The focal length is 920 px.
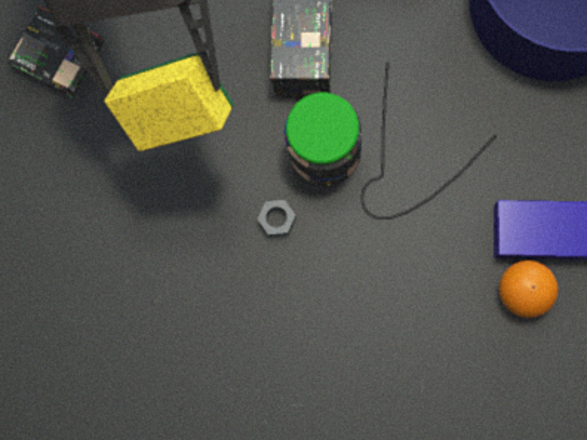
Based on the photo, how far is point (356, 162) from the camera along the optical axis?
1046 millimetres

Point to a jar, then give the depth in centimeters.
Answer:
(323, 138), 97.2 centimeters

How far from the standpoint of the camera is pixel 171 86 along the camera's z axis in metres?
0.823

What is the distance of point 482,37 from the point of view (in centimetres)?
108.3

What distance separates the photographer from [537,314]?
1.009 m

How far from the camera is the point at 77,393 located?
1068mm

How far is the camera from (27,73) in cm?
110.8

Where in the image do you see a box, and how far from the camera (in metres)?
[51,55], 1.105 metres

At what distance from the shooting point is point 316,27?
1040 millimetres

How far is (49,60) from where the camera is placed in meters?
1.104
